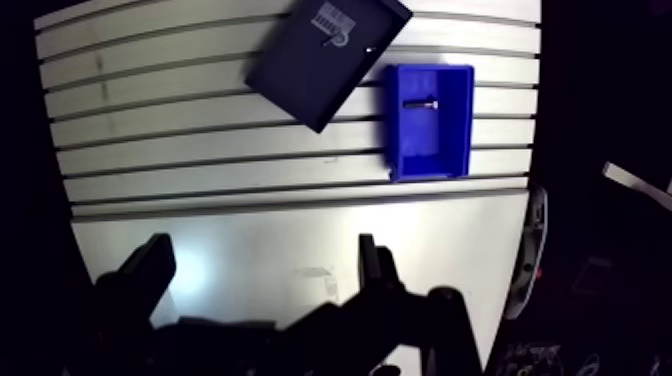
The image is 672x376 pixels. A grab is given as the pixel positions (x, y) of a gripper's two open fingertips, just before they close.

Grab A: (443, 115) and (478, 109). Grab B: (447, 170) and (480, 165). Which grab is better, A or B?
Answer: A

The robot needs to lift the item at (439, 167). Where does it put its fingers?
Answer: [[382, 138], [407, 129]]

